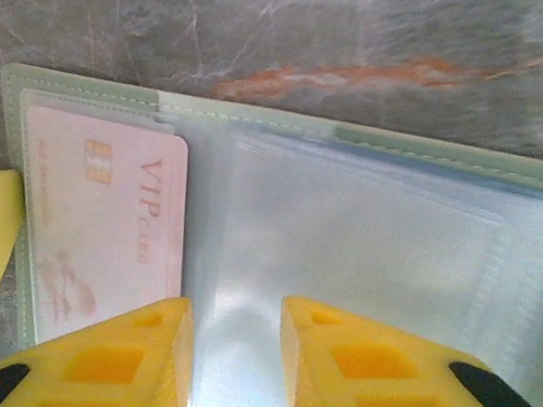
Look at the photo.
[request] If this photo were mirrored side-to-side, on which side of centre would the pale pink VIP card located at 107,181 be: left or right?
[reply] right
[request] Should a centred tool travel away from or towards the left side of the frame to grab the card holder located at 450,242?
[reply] away from
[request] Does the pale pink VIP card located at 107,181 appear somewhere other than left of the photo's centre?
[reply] no
